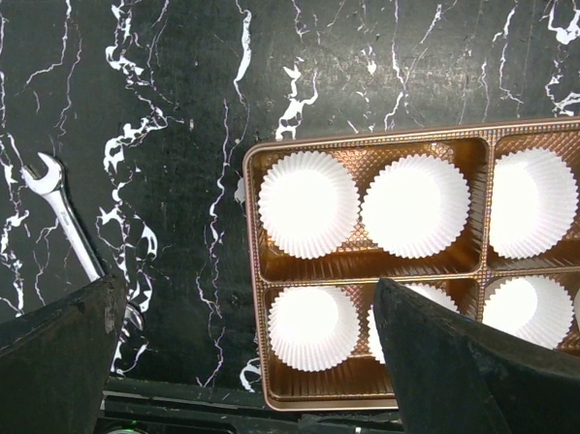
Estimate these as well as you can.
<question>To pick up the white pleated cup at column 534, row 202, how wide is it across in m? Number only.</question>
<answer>0.061</answer>
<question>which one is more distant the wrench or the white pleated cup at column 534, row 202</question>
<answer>wrench</answer>
